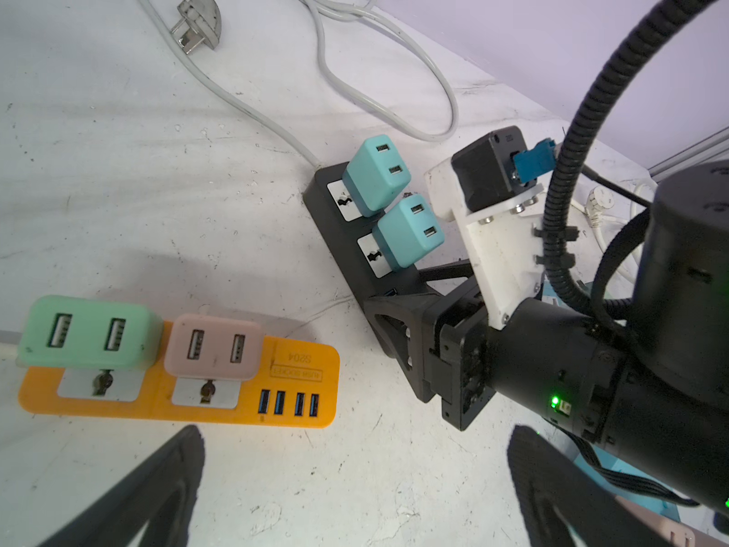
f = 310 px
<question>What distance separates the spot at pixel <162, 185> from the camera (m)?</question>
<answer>0.226</answer>
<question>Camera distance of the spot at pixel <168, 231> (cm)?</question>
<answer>21.8</answer>
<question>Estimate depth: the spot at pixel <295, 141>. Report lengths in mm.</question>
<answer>286</answer>
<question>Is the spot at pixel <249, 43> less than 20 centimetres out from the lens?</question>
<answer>Nope</answer>
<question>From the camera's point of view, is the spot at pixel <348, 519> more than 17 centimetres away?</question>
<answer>Yep</answer>
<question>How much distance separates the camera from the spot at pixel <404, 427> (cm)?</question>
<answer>24.9</answer>
